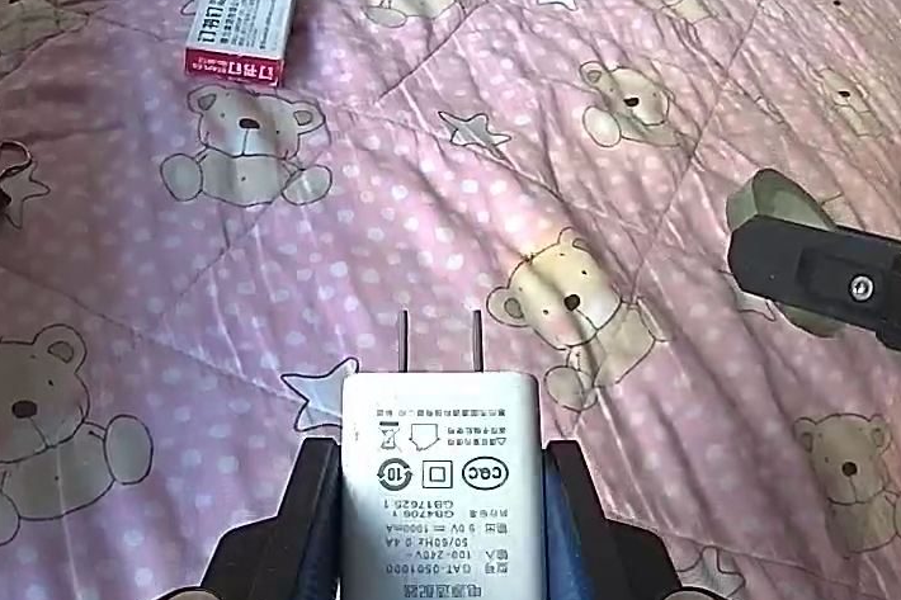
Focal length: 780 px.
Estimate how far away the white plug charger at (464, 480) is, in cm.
11.4
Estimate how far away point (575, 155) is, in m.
0.31
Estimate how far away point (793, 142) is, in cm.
35.5
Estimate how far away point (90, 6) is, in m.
0.29
